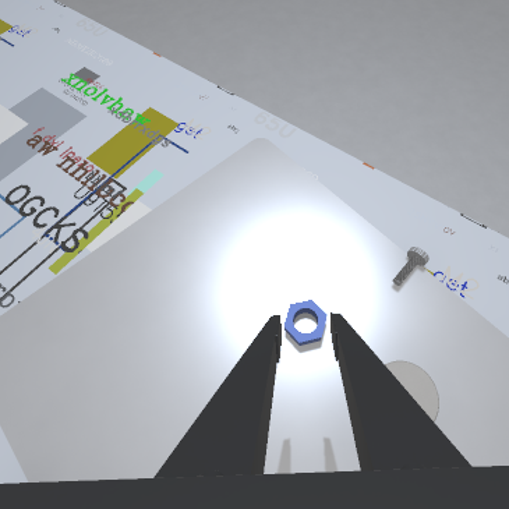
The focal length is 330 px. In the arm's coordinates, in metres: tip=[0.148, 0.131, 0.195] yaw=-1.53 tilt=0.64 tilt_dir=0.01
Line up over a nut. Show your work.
Nut: at (307, 310)
Going straight down, the gripper lands at: (303, 360)
Offset right in the image ≈ 0.004 m
Offset up in the image ≈ 0.039 m
Image right, in the arm's axes = (cos(yaw), sin(yaw)) = (cos(-1.53), sin(-1.53)) = (0.041, -0.999)
Image up, in the arm's axes = (-sin(yaw), cos(yaw)) = (0.999, 0.041)
Move = offset right × image right + offset up × image up = 0.004 × (0.041, -0.999) + 0.039 × (0.999, 0.041) = (0.039, -0.002) m
New position = tip + move = (0.148, 0.131) + (0.039, -0.002) = (0.187, 0.129) m
Length of the move = √(0.039² + (-0.002)²) = 0.039 m
Lined up before the move (within 0.02 m)? 0.039 ≥ 0.02, so no
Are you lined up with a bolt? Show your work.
Bolt: at (410, 265)
Going straight down, the gripper lands at: (303, 360)
Offset right in the image ≈ 0.097 m
Offset up in the image ≈ 0.076 m
Image right, in the arm's axes = (cos(yaw), sin(yaw)) = (cos(-1.53), sin(-1.53)) = (0.041, -0.999)
Image up, in the arm's axes = (-sin(yaw), cos(yaw)) = (0.999, 0.041)
Move = offset right × image right + offset up × image up = 0.097 × (0.041, -0.999) + 0.076 × (0.999, 0.041) = (0.080, -0.094) m
New position = tip + move = (0.148, 0.131) + (0.080, -0.094) = (0.228, 0.037) m
Length of the move = √(0.080² + (-0.094)²) = 0.123 m
Lined up (within 0.02 m)? 0.123 ≥ 0.02, so no
